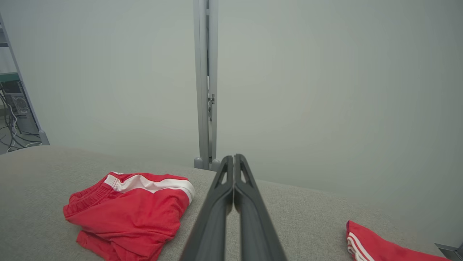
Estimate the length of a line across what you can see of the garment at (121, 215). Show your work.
True span ≈ 14.6 cm
Edge pixels: (64, 214), (179, 218)
Span in the image = √((179 - 64)² + (218 - 214)²) = 115 px
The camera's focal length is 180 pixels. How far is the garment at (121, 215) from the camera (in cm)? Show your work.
Distance from the camera = focal length × true span / span in the image = 180 × 14.6 / 115 = 22.9 cm
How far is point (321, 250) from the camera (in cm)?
25.0
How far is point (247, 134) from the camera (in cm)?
65.7
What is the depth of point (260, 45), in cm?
53.1
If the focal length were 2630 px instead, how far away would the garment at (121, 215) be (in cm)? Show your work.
Distance from the camera = focal length × true span / span in the image = 2630 × 14.6 / 115 = 333.9 cm
